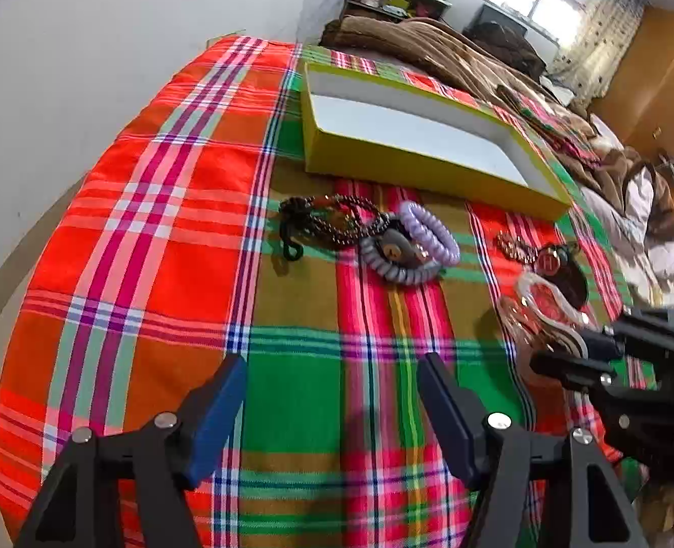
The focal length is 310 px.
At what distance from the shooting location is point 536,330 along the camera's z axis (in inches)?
5.97

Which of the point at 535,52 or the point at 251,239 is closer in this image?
the point at 251,239

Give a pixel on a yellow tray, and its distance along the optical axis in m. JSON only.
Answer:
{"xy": [386, 159], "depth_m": 0.198}

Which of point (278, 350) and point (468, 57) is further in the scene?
point (468, 57)

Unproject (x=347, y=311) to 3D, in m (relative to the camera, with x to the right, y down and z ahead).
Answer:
(0.006, 0.019, 0.158)

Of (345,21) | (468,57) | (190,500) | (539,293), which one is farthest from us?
(468,57)

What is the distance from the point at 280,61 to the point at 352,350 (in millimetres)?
342

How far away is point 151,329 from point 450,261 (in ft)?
0.539

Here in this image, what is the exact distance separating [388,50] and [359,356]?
1.832 feet

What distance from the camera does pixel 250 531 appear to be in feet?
0.288

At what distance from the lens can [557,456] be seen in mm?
59

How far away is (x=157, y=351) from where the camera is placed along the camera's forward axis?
0.118 meters

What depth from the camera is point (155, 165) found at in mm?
173

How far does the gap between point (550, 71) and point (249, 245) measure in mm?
2846

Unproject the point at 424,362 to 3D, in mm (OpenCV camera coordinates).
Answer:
(33, 34, 112)

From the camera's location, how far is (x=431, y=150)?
0.272 metres

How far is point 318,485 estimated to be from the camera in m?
0.106

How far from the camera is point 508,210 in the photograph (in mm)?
258
